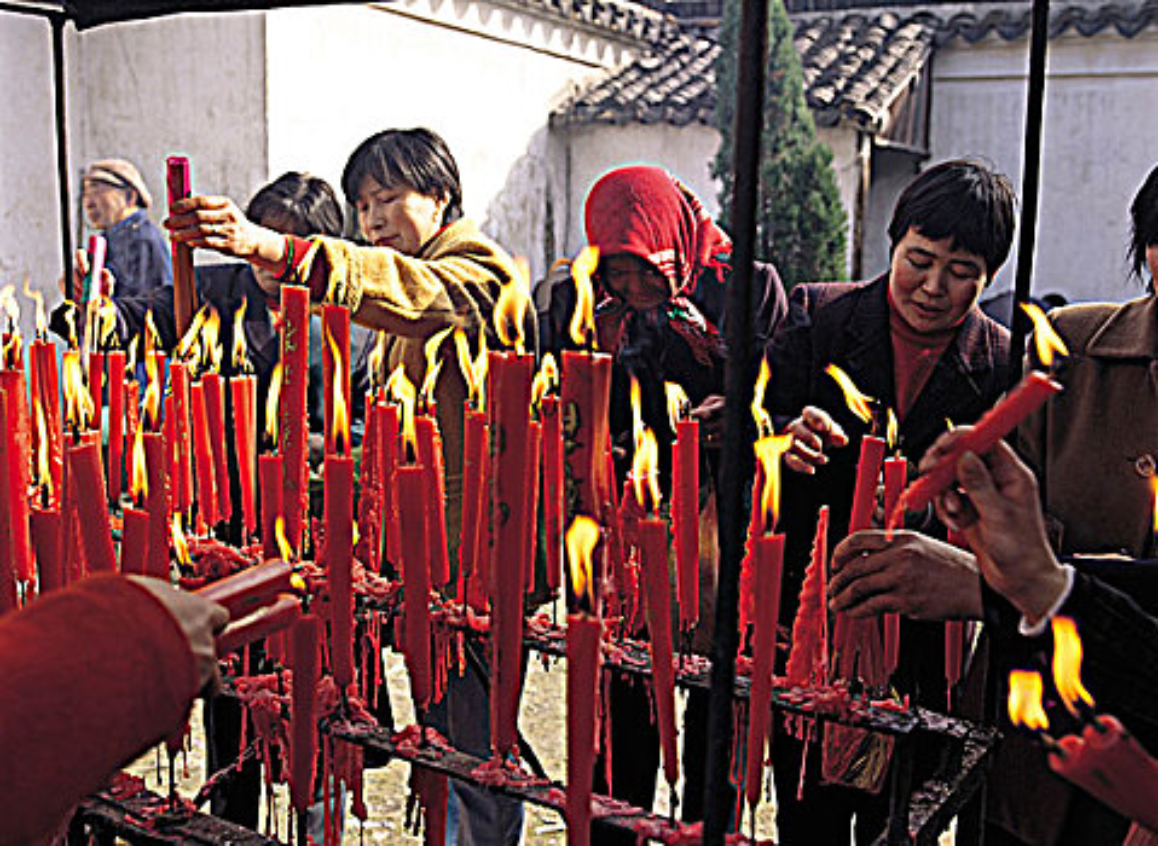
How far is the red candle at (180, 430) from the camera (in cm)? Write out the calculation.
Edges: (175, 362), (182, 515)
Actual size ≈ 21.8 cm
Size in pixels = √((182 - 175)² + (515 - 362)²) = 153 px
Focal length ≈ 1170 px
Depth = focal length × actual size / size in pixels = 1170 × 21.8 / 153 = 166.7 cm
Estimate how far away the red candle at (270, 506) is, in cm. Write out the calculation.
Edges: (270, 454), (269, 558)
Actual size ≈ 11.8 cm
Size in pixels = √((270 - 269)² + (558 - 454)²) = 104 px
Depth = focal length × actual size / size in pixels = 1170 × 11.8 / 104 = 132.8 cm
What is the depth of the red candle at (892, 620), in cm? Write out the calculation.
Edges: (896, 456), (886, 676)
Actual size ≈ 24.3 cm
Size in pixels = √((896 - 886)² + (676 - 456)²) = 220 px
Depth = focal length × actual size / size in pixels = 1170 × 24.3 / 220 = 129.2 cm
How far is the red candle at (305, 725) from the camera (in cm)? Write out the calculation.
Edges: (306, 614), (302, 813)
Actual size ≈ 18.7 cm
Size in pixels = √((306 - 302)² + (813 - 614)²) = 199 px
Depth = focal length × actual size / size in pixels = 1170 × 18.7 / 199 = 109.9 cm
